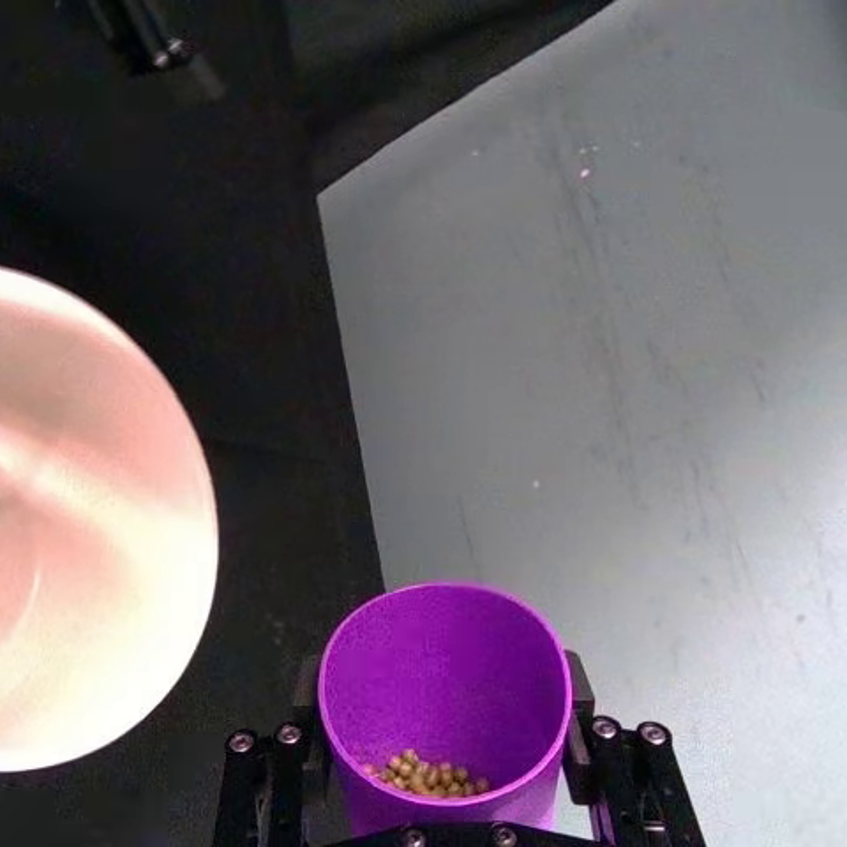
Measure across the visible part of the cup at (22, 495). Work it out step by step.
Physical span: about 13.1 cm
Edges: (22, 274), (22, 768)
Span in pixels = 768 - 274 = 494 px
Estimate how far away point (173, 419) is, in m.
0.24
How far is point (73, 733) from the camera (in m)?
0.18
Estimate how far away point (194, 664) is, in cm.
32.5
